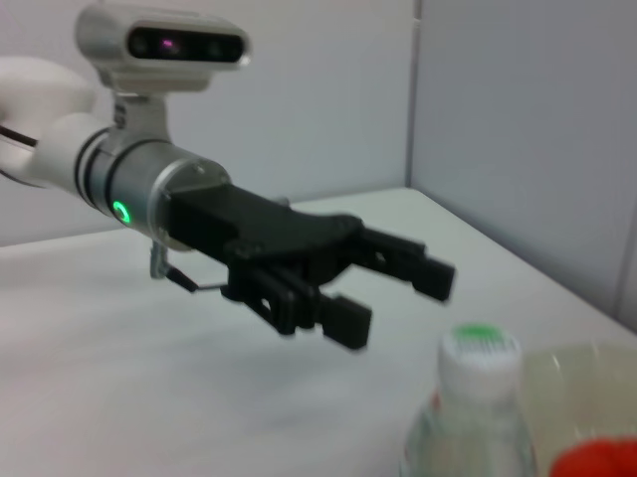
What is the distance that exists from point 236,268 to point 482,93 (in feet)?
1.714

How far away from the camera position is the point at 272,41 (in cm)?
74.7

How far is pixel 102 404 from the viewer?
46.5 cm

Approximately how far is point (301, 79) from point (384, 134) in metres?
0.152

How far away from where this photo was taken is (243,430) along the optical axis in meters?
0.436

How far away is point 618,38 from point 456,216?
1.063 feet

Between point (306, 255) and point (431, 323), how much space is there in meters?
0.287

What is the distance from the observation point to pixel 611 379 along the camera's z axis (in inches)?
16.26

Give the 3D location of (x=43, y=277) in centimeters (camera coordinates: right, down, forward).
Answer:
(-30.3, 4.1, 65.3)

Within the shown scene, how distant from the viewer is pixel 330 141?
0.832m

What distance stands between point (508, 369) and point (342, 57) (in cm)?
63.6

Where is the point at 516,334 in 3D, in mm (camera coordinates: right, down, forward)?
(169, 84, 538)

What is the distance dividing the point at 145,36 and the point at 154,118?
0.199 ft

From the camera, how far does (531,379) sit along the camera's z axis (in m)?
0.405

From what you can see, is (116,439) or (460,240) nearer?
(116,439)

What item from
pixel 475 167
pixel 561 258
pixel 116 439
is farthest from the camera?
pixel 475 167

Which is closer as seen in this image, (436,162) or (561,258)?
(561,258)

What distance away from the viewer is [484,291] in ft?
1.992

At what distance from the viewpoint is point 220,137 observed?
0.773m

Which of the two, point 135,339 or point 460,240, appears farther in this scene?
point 460,240

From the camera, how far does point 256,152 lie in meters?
0.799

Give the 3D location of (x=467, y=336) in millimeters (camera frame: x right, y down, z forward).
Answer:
(55, 38, 234)

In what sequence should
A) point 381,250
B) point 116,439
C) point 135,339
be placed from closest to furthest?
point 381,250 → point 116,439 → point 135,339
